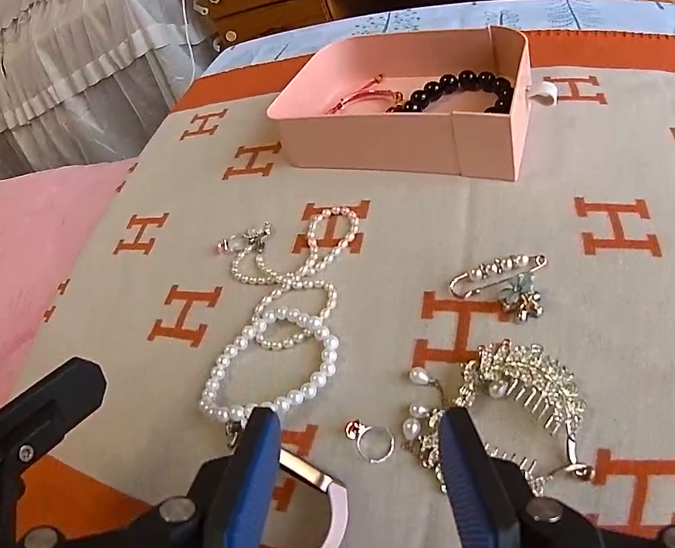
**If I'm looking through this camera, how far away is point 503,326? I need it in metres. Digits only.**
0.219

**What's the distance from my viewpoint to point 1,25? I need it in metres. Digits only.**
1.251

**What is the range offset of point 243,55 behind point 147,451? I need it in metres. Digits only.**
0.318

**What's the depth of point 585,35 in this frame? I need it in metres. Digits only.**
0.366

